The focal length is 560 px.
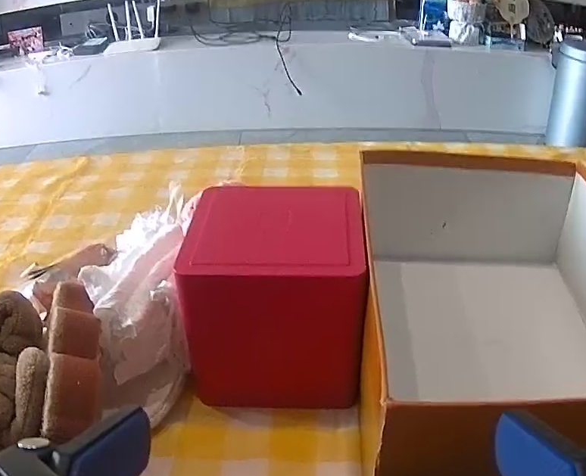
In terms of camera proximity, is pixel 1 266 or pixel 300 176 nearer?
pixel 1 266

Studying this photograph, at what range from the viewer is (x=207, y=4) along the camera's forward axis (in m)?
1.944

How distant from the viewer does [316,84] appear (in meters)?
1.848

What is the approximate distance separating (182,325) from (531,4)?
6.607 ft

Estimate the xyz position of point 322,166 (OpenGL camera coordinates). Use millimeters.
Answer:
(36, 90, -717)

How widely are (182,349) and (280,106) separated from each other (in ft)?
5.212

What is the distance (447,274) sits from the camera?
1.681ft

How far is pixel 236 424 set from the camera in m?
0.372

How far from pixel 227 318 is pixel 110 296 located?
3.19 inches

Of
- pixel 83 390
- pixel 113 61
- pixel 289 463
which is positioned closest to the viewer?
pixel 83 390

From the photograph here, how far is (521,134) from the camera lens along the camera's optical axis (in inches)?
75.32

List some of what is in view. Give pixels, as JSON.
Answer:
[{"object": "orange carton", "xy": [553, 413]}]

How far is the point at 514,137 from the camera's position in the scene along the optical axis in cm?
189.7

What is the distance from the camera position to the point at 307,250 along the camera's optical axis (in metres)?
0.348

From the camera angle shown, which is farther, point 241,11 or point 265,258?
point 241,11

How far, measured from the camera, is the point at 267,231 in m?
0.368

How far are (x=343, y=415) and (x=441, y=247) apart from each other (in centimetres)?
21.1

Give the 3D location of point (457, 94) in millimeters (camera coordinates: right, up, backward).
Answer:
(560, 500, -1862)
